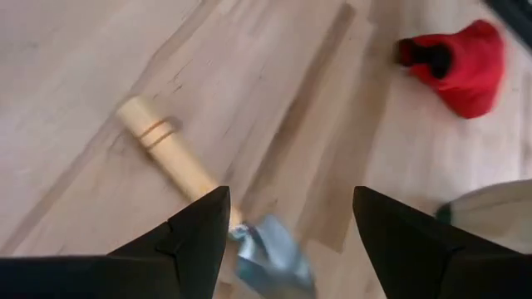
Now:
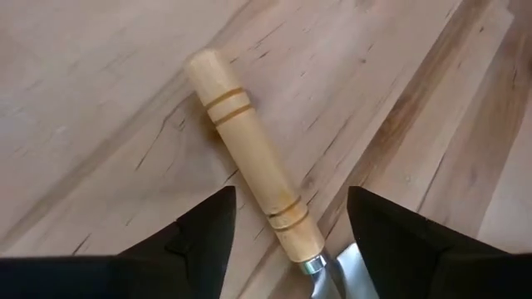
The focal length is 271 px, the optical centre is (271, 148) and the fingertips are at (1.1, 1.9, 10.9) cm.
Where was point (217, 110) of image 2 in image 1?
[147, 138]
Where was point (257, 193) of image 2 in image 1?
[188, 193]
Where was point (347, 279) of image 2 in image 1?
[264, 242]
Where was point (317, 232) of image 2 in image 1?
[238, 209]
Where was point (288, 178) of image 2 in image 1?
[211, 178]
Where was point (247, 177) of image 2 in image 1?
[178, 182]
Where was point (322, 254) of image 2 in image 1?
[243, 224]
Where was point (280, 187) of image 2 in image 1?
[203, 185]
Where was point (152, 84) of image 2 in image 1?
[92, 125]
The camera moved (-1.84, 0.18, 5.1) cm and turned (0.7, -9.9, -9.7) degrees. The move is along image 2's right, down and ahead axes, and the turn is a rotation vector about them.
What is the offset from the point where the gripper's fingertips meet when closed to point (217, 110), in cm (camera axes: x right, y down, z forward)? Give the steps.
In image 1: (147, 138)
Lens distortion: small
With the camera's turn undone = (147, 138) rotated by (-0.7, 9.9, 9.7) degrees = (203, 126)
Shift in y = 126 - 110 = 16 px
Pixels from centre = 126 - 148 = -22 px
Depth = (focal length × move down - pixels from centre × move ahead) / shift = (271 × 0.18 - (-22) × 5.1) / 16 = (48.78 - (-112.2)) / 16 = 160.98 / 16 = 10.1 cm
Right of the camera = (x - centre x) × depth / focal length = (217 - 271) × 10.1 / 271 = -2.0 cm
Down from the camera = (y - centre y) × depth / focal length = (110 - 148) × 10.1 / 271 = -1.4 cm
Offset = (right, down, depth) - fingertips = (-2.0, -1.4, 10.1) - (1.1, 1.9, 10.9) = (-3.1, -3.3, -0.8) cm
Between the fingers? no
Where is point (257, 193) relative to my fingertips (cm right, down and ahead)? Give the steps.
In image 1: (188, 193)
Lens distortion: small
With the camera's turn undone = (188, 193) rotated by (-0.7, 9.9, 9.7) degrees = (230, 184)
Shift in x = 230 - 257 = -27 px
Pixels from centre = 230 - 271 = -41 px
Depth = (focal length × move right - pixels from centre × move ahead) / shift = (271 × (-1.84) - (-41) × 5.1) / (-27) = (-498.64 - (-209.1)) / (-27) = -289.54 / (-27) = 10.7 cm
Right of the camera = (x - centre x) × depth / focal length = (257 - 271) × 10.7 / 271 = -0.6 cm
Down from the camera = (y - centre y) × depth / focal length = (193 - 148) × 10.7 / 271 = 1.8 cm
Offset = (right, down, depth) - fingertips = (-0.6, 1.8, 10.7) - (1.1, 1.9, 10.9) = (-1.7, -0.1, -0.2) cm
Between the fingers? yes
